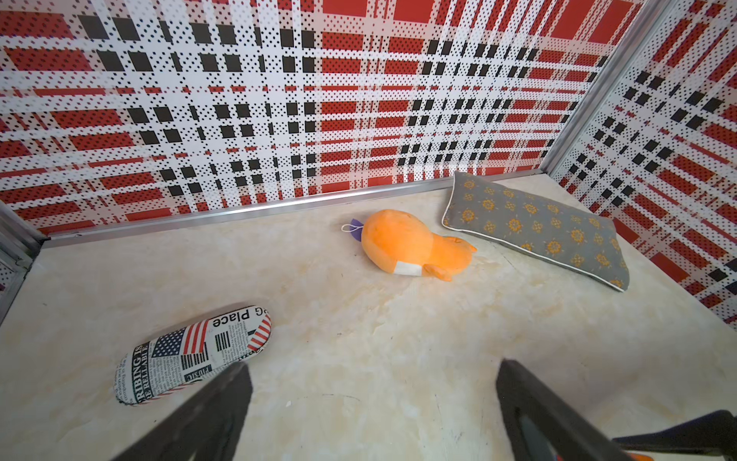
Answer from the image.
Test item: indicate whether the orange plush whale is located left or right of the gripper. Right.
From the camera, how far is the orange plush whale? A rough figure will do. 0.40m.
